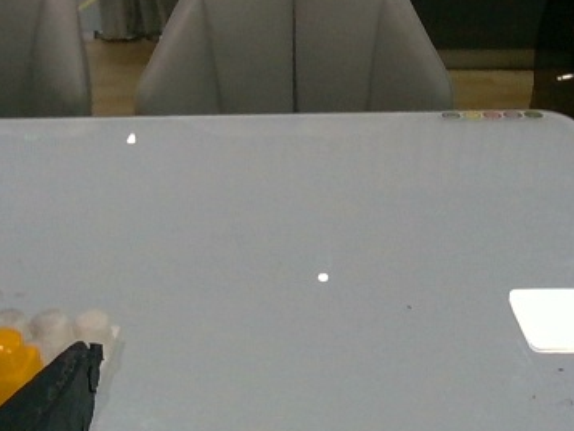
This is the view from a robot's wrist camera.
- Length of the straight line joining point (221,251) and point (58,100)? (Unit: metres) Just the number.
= 0.500
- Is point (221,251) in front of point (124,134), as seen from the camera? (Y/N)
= Y
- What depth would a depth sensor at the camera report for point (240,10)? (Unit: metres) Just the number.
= 0.979
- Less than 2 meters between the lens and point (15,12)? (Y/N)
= Y
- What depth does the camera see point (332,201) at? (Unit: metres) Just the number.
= 0.685
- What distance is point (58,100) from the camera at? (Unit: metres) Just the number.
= 0.960
